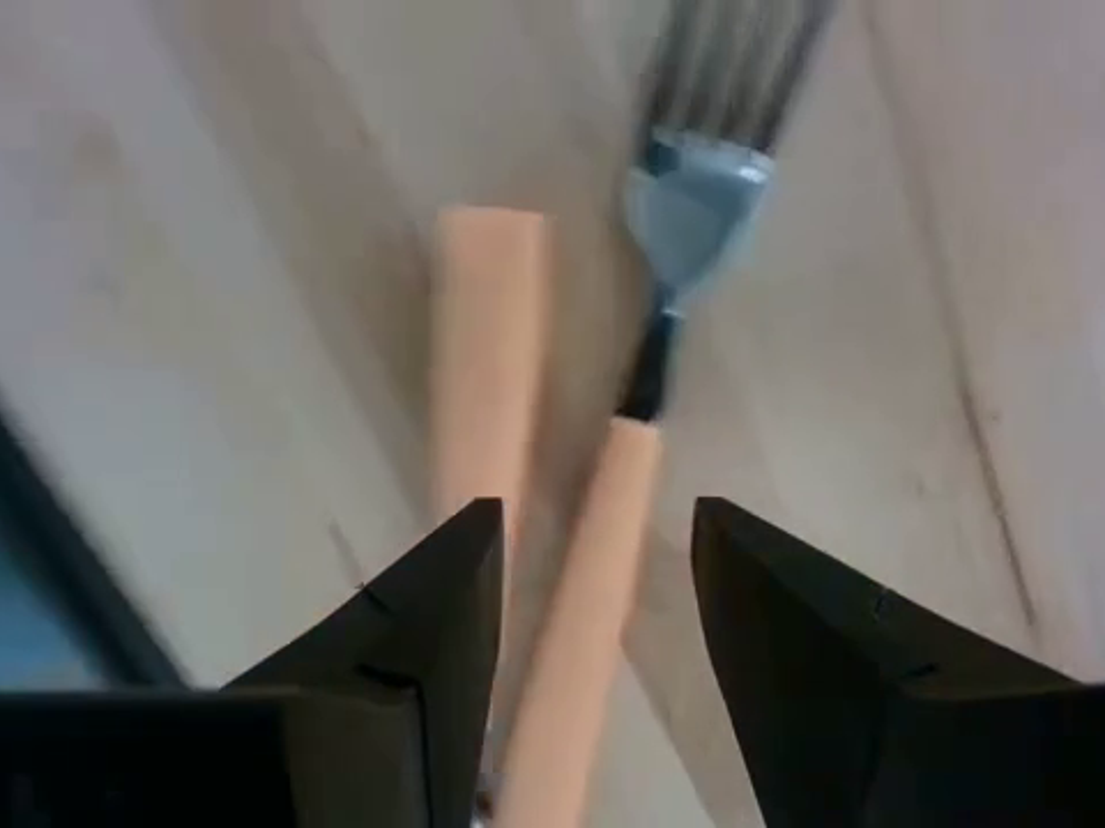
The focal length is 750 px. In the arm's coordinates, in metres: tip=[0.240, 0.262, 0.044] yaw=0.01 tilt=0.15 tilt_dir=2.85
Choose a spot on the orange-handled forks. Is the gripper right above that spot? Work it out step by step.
Orange-handled forks: at (595, 573)
Spot straight below the gripper: (631, 446)
Error right in the image ≈ -0.006 m
Error up in the image ≈ -0.027 m
Image right, in the arm's axes = (cos(yaw), sin(yaw)) = (cos(0.01), sin(0.01)) = (1.000, 0.010)
Image up, in the arm's axes = (-sin(yaw), cos(yaw)) = (-0.010, 1.000)
Move = error right · image right + error up · image up = -0.006 · (1.000, 0.010) + (-0.027) · (-0.010, 1.000) = (-0.006, -0.027) m
Goal = tip + move = (0.240, 0.262) + (-0.006, -0.027) = (0.234, 0.235) m
Distance to move = √((-0.006)² + (-0.027)²) = 0.028 m
Lined up (within 0.02 m)? 0.028 ≥ 0.02, so no
